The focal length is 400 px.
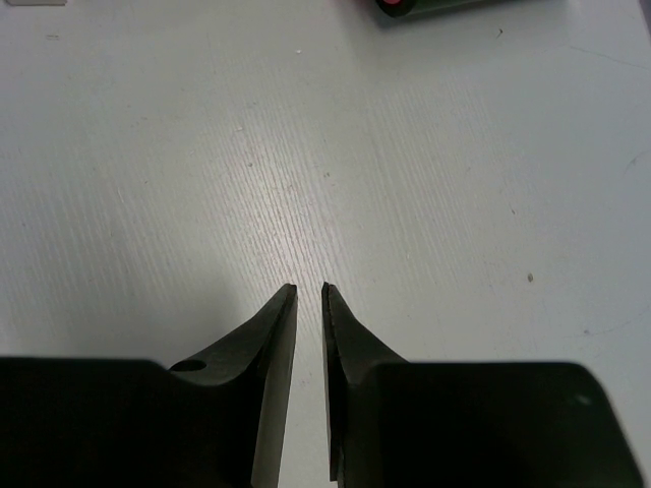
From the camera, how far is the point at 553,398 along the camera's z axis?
0.032m

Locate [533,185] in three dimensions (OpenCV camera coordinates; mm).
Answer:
(174, -54, 331)

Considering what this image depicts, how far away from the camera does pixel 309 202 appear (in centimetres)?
27.7

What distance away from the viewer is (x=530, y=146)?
333 mm

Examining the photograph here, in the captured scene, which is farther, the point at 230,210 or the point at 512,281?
the point at 512,281

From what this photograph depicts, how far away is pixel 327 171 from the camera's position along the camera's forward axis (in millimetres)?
282

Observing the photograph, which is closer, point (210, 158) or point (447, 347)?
point (210, 158)

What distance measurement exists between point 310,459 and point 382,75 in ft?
0.916

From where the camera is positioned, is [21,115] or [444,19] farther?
[444,19]

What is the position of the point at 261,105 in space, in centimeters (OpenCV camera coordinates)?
(-4.4, -9.9, 27.3)

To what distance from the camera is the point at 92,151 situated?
0.242 meters

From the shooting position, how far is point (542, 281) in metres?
0.327

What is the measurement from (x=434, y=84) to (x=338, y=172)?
0.110 meters

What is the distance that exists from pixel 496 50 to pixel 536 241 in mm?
163

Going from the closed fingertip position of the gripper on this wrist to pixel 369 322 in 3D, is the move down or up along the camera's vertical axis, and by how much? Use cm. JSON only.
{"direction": "down", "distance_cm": 3.5}

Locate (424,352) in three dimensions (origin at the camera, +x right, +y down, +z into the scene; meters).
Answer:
(0.073, 0.075, 0.294)

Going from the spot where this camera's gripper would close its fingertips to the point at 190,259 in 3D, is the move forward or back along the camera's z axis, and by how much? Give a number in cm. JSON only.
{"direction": "forward", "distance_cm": 10.4}

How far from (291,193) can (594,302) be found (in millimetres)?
277

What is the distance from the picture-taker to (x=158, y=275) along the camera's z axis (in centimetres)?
24.7

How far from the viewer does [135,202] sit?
0.809 feet

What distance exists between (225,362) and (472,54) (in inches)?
13.21

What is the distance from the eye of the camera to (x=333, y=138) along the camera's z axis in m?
0.285

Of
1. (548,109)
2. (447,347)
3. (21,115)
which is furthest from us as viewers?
(548,109)

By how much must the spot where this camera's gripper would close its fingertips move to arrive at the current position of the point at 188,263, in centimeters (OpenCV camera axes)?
(-8.1, -0.8, 10.4)

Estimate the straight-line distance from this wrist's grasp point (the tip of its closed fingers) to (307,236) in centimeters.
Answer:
12.9

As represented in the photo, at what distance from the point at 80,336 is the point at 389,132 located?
9.67 inches

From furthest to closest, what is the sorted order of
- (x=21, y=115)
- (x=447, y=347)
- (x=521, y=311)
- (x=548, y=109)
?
(x=548, y=109), (x=521, y=311), (x=447, y=347), (x=21, y=115)
